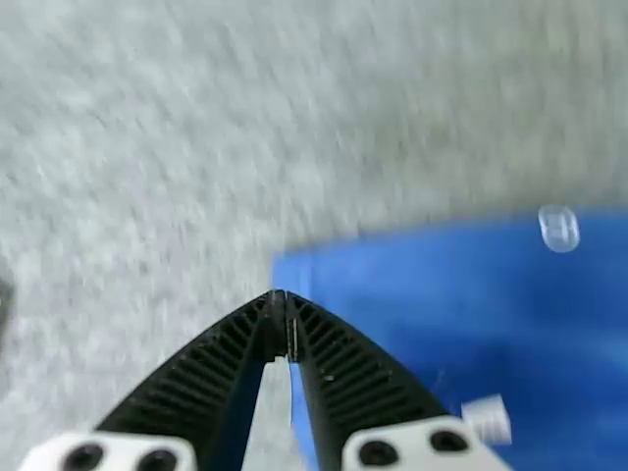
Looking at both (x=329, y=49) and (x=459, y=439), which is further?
(x=329, y=49)

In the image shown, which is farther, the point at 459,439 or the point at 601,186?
the point at 601,186

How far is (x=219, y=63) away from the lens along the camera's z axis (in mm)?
156

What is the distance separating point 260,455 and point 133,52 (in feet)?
0.58

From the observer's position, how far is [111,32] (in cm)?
15.4

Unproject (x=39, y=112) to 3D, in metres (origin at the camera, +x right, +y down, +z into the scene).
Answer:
(-0.094, -0.042, 0.161)

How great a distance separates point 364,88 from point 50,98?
11.2 centimetres

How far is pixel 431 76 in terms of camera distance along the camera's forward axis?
0.516 feet

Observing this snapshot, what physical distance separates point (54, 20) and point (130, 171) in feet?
0.18

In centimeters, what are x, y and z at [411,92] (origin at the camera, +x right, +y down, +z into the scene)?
(3.9, -4.9, 15.9)

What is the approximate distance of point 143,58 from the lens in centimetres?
15.6

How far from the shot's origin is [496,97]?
15.9cm

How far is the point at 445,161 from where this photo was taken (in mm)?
165

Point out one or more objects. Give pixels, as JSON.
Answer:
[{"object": "small clear tag", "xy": [558, 227]}]

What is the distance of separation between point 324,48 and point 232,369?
0.368 feet

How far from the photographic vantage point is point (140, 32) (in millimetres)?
154

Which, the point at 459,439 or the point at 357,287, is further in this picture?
the point at 357,287

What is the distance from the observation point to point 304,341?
0.356 ft
